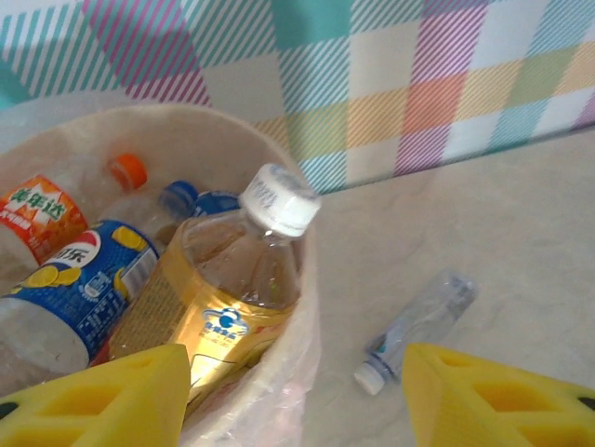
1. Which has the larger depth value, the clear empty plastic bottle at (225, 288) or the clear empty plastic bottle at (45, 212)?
the clear empty plastic bottle at (45, 212)
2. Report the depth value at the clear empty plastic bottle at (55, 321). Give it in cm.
18.4 cm
